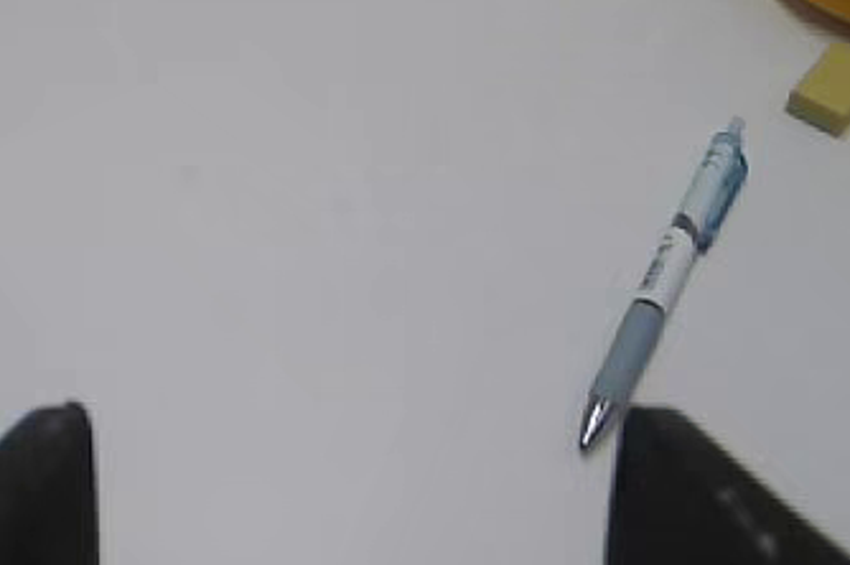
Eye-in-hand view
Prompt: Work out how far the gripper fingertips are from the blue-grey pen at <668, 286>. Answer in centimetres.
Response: 31.2 centimetres

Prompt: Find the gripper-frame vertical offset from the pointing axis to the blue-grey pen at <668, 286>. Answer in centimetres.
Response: 11.3 centimetres down

